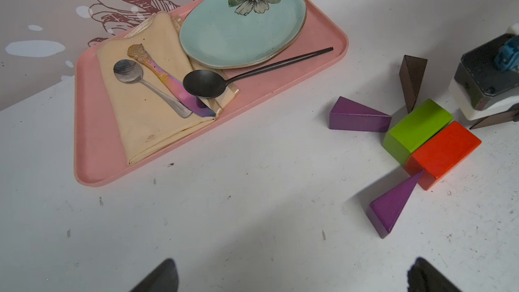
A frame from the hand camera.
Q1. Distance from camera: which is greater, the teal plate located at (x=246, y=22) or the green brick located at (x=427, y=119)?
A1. the teal plate

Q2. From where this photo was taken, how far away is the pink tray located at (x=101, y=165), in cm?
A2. 29.6 centimetres

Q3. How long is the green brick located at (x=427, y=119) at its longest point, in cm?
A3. 6.6 centimetres

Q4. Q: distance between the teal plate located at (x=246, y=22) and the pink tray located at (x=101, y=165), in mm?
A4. 277 millimetres

